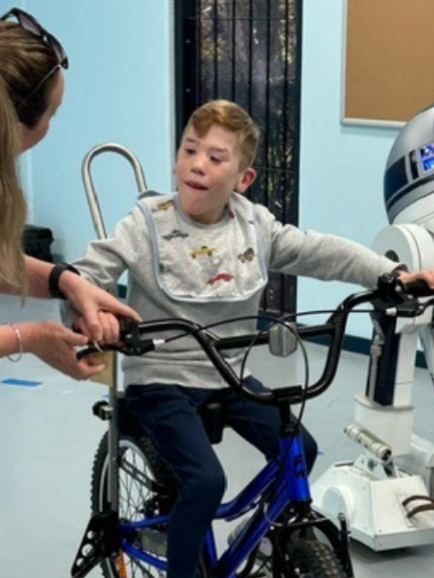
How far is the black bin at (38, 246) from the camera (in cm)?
743.0
